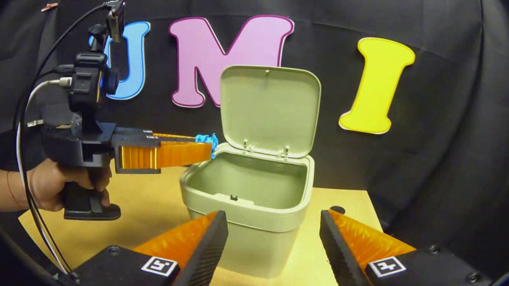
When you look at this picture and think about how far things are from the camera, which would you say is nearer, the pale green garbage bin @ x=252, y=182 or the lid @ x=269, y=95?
The lid.
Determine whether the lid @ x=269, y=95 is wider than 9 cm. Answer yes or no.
Yes.
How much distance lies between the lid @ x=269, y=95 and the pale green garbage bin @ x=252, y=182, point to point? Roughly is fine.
Approximately 0.24 m.
